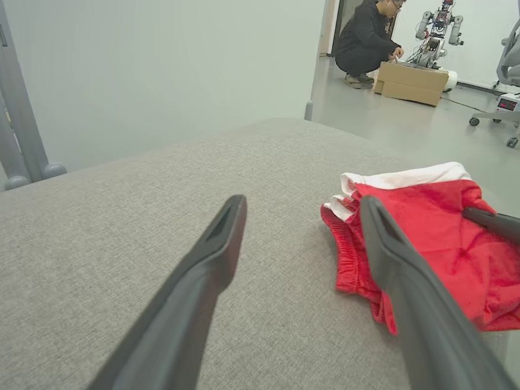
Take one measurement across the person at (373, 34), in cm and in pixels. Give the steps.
True size ≈ 60.4 cm
Opposite edges: (353, 14), (398, 58)
Size in the image = sqrt((398 - 353)^2 + (58 - 14)^2) = 63 px
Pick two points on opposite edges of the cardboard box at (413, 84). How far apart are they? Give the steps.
True size ≈ 58.4 cm
Opposite edges: (377, 77), (443, 90)
Size in the image = sqrt((443 - 377)^2 + (90 - 77)^2) = 67 px
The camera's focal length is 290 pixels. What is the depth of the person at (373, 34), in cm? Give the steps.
Depth = focal length * true size / size in the image = 290 * 60.4 / 63 = 278.0 cm
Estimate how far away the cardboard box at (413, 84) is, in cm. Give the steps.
Depth = focal length * true size / size in the image = 290 * 58.4 / 67 = 252.8 cm
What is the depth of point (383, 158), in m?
0.500
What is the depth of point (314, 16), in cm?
105.7
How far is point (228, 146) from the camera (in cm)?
45.6
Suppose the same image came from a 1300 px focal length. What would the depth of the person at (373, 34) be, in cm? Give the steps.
Depth = focal length * true size / size in the image = 1300 * 60.4 / 63 = 1246.3 cm
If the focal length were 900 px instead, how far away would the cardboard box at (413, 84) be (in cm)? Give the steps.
Depth = focal length * true size / size in the image = 900 * 58.4 / 67 = 784.5 cm
